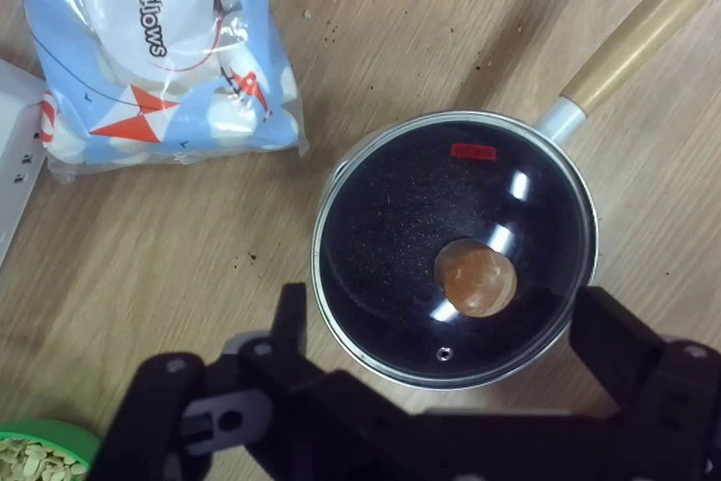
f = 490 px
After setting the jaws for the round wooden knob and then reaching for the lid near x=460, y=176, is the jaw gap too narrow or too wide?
too narrow
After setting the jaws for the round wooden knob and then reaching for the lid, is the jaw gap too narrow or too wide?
too narrow
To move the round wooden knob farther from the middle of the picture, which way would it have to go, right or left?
right
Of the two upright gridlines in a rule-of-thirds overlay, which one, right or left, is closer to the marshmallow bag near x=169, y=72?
left
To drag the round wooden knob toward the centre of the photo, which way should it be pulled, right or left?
left
